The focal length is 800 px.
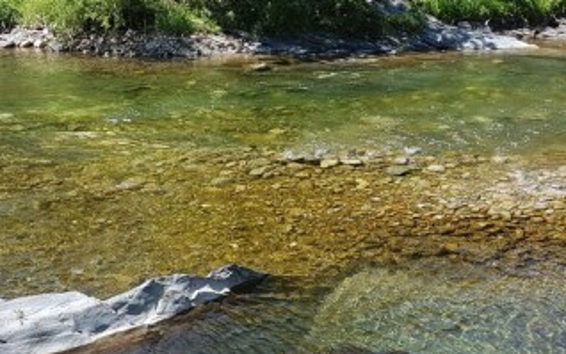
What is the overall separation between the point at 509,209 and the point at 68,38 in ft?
61.2

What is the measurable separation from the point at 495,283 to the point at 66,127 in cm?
1015

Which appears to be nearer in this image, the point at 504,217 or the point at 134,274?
the point at 134,274

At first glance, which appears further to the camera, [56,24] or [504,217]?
[56,24]

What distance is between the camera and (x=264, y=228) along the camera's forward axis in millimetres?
10493

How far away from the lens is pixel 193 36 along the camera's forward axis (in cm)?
2581

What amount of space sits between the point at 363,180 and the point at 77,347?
6.18 metres

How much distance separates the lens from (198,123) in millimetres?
16267

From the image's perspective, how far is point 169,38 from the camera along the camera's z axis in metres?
25.5

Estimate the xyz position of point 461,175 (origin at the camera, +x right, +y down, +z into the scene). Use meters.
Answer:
(2.78, -0.02, 12.59)

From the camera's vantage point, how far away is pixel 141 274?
30.0ft

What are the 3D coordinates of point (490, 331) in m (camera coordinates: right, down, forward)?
(2.00, 1.49, 7.67)

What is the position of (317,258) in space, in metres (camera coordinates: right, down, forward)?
(0.41, 0.98, 9.53)

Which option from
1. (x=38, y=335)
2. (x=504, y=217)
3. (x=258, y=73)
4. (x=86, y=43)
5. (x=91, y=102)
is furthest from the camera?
(x=86, y=43)

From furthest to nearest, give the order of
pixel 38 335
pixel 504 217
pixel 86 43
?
pixel 86 43, pixel 504 217, pixel 38 335

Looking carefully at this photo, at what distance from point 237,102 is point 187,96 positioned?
1.36m

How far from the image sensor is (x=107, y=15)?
25.8m

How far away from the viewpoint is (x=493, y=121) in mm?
15824

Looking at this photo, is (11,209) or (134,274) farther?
(11,209)

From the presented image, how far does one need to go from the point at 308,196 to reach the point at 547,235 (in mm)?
3407

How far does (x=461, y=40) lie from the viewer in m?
25.8

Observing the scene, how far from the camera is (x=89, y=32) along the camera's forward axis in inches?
1033

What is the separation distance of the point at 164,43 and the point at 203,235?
15958mm
